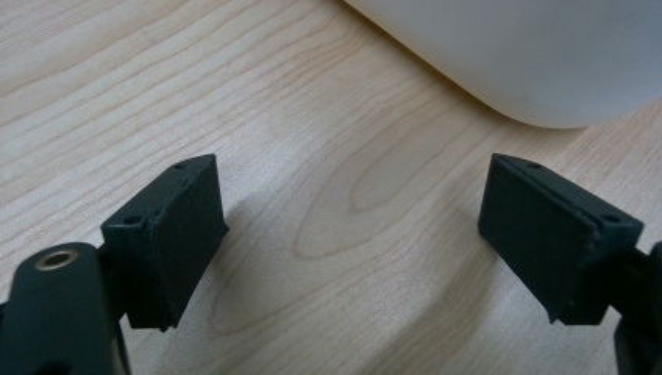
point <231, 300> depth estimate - 9.9 cm
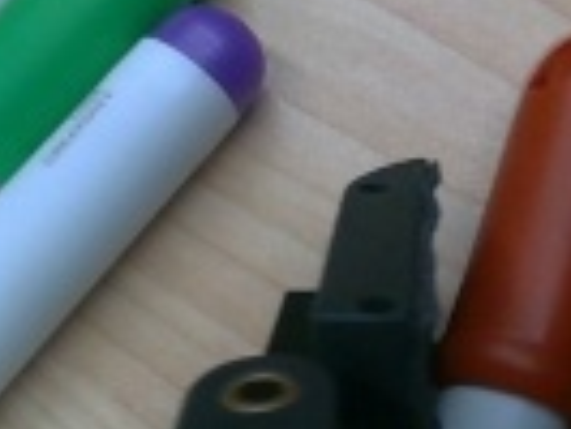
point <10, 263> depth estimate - 10.8 cm
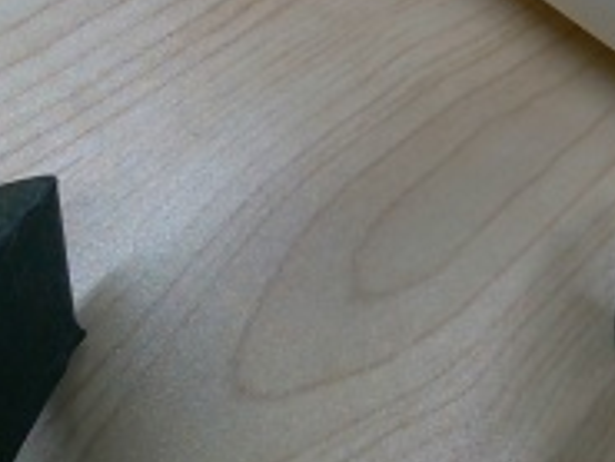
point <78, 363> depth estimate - 10.5 cm
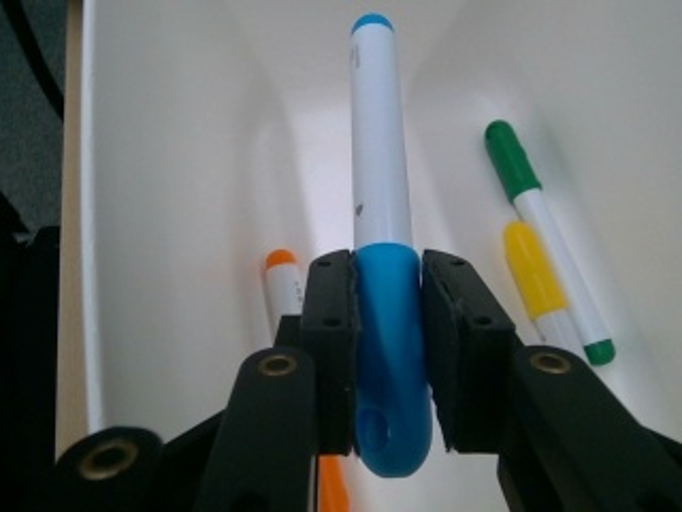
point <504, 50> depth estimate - 23.6 cm
